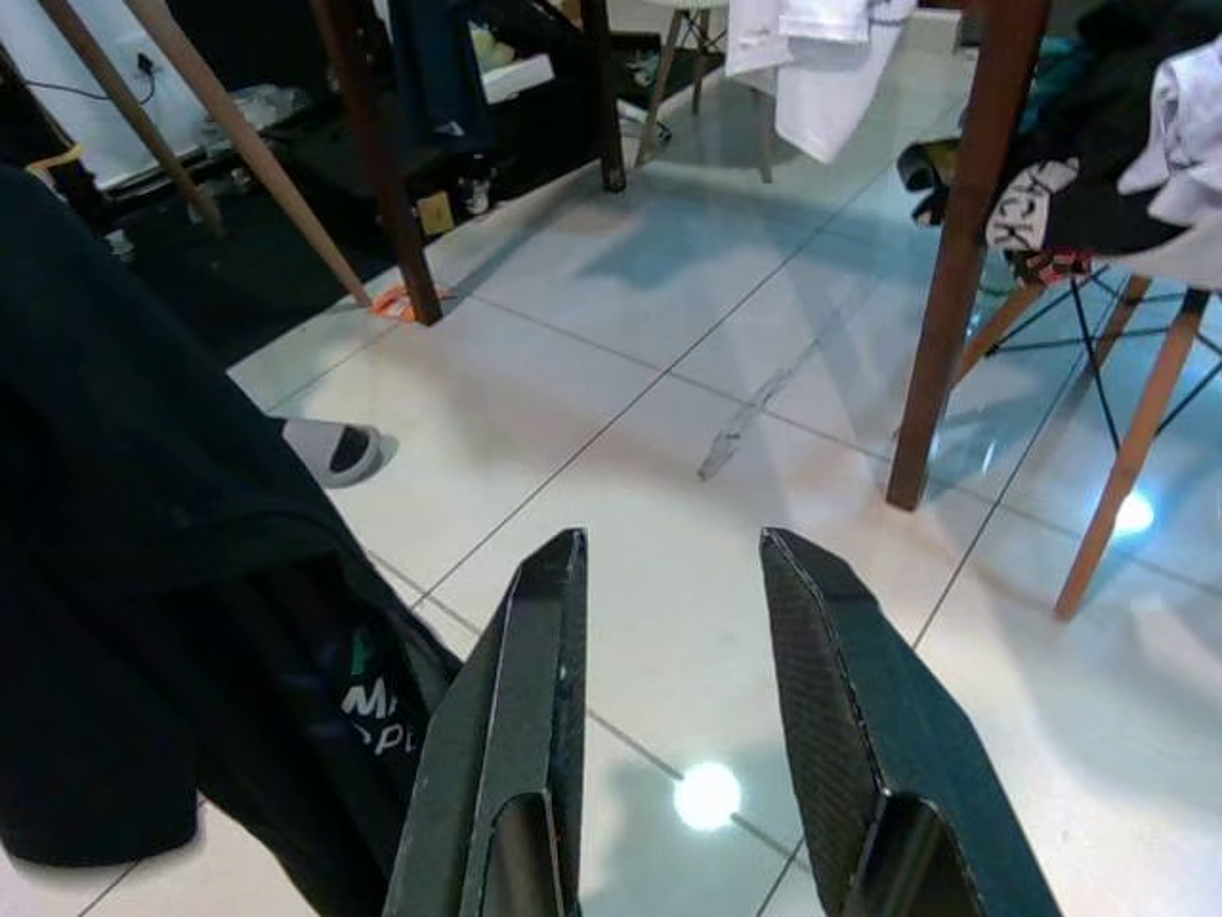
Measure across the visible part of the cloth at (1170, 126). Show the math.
Actual span ~ 12.0 cm
Opposite edges: (1170, 60), (1170, 222)
Span in the image = 222 - 60 = 162 px
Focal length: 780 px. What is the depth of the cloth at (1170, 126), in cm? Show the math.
Depth = focal length * actual span / span in the image = 780 * 12.0 / 162 = 57.8 cm
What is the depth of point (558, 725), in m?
0.074
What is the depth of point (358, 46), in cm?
115.0
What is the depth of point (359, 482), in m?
1.186
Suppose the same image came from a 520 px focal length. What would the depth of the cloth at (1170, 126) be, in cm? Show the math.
Depth = focal length * actual span / span in the image = 520 * 12.0 / 162 = 38.5 cm
